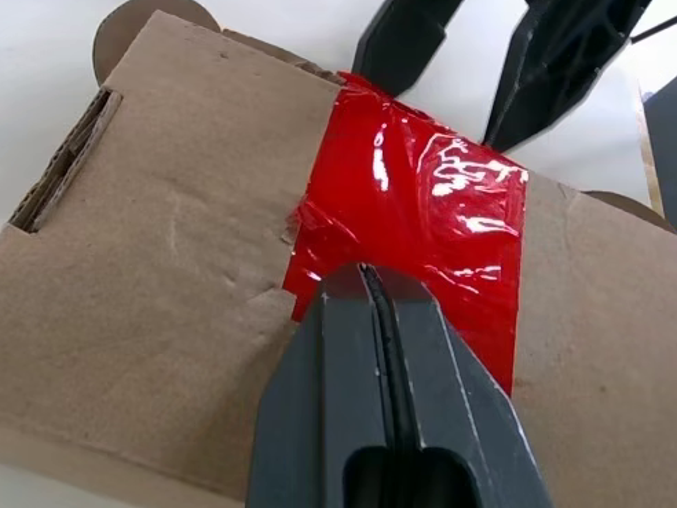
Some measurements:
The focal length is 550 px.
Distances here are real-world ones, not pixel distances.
dist the point at (336, 273) to the point at (132, 281): 35 mm
the point at (112, 187) to the point at (52, 434) dist: 43 mm
depth to the point at (112, 187): 96 mm
